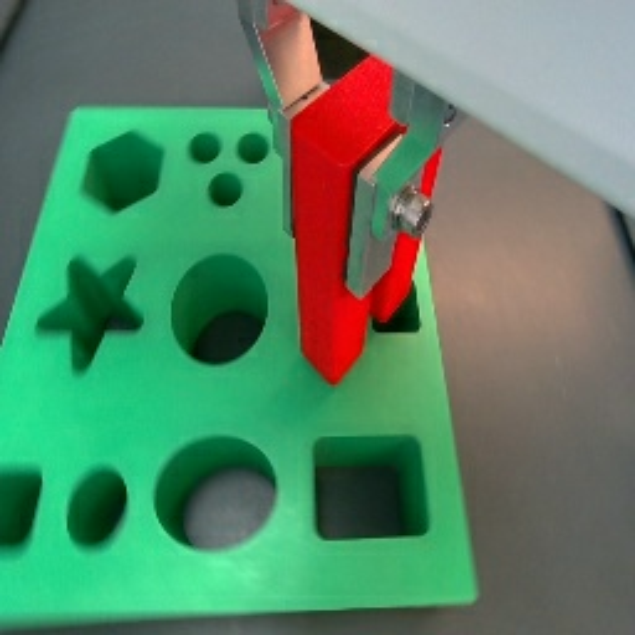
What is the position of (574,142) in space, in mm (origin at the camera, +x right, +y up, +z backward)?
(42, 21, -61)

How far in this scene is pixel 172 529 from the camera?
18.9cm

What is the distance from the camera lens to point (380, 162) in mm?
112

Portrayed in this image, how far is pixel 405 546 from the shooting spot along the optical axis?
172 millimetres

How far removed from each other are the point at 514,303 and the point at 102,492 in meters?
0.275

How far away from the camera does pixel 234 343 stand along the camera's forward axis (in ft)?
0.851

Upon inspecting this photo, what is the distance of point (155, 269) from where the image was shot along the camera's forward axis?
219 millimetres

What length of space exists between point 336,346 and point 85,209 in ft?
0.561

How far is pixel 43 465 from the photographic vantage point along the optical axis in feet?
0.586

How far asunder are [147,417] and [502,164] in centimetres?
30.9

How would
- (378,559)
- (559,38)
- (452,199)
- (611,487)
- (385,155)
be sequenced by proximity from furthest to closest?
(452,199), (611,487), (378,559), (385,155), (559,38)

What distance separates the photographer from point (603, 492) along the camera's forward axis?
23.1cm

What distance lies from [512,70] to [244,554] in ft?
0.533

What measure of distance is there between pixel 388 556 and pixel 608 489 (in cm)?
15.8

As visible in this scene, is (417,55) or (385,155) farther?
(385,155)

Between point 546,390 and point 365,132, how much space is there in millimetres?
210

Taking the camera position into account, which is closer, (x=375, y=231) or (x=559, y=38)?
(x=559, y=38)

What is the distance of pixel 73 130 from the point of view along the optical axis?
25.8 cm

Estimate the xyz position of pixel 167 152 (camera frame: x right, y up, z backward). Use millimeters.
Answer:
(-93, 82, -253)

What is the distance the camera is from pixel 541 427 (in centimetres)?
24.5

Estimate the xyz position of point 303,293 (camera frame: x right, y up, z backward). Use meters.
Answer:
(-0.003, 0.008, -0.164)

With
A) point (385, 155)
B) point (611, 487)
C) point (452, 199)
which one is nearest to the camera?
point (385, 155)

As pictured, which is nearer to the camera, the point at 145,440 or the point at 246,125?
the point at 145,440
